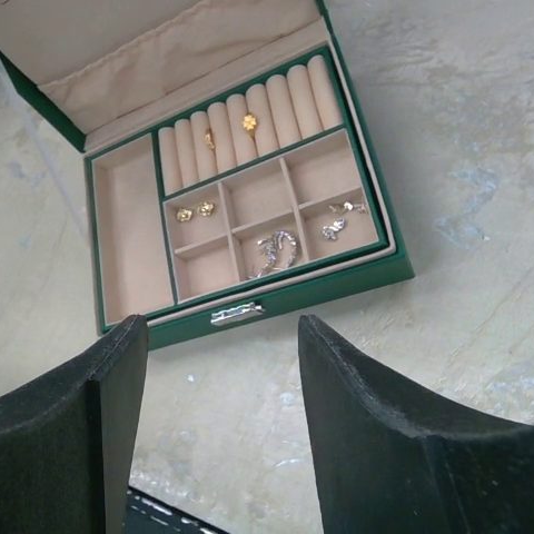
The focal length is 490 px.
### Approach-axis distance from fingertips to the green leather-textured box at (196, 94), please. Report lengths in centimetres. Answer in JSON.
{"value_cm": 26.4}

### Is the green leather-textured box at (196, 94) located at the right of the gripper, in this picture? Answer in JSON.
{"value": false}

